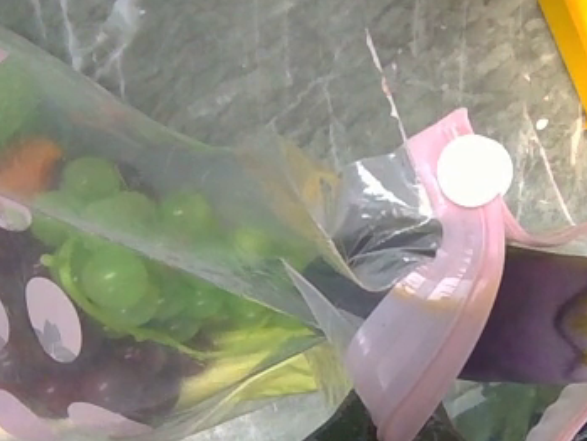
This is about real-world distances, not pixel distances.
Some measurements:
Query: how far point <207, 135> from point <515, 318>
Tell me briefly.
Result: About 10.7 inches apart.
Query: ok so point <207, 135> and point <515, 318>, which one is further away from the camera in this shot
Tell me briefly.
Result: It would be point <207, 135>.
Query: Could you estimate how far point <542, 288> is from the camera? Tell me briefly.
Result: About 5.8 inches from the camera.
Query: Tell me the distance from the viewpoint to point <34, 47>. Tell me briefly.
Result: It's roughly 14.8 inches from the lens.
